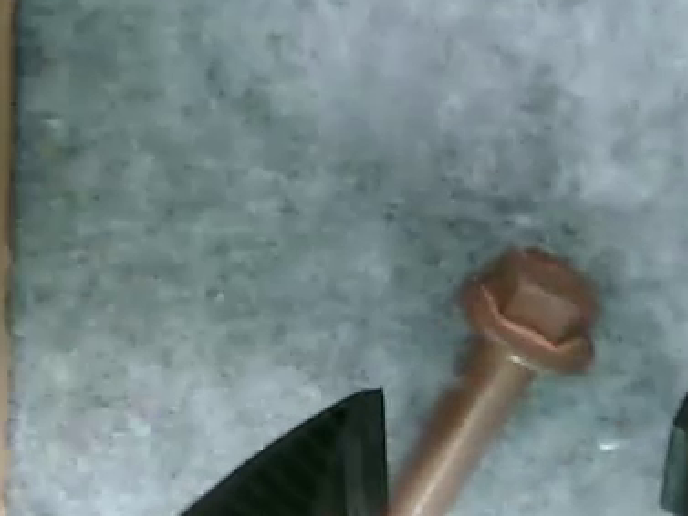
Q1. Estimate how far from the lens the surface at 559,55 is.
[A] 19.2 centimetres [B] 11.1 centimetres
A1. [B]

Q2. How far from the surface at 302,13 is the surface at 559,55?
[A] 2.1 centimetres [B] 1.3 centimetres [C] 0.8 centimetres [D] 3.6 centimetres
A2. [D]

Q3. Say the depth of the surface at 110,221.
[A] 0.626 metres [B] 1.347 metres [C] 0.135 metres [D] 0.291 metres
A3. [C]

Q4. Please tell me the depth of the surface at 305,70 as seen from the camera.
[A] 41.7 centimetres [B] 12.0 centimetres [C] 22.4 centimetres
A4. [B]

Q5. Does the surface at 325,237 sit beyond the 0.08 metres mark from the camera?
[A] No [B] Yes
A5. [B]

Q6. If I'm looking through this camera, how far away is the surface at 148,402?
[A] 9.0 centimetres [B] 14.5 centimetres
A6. [B]

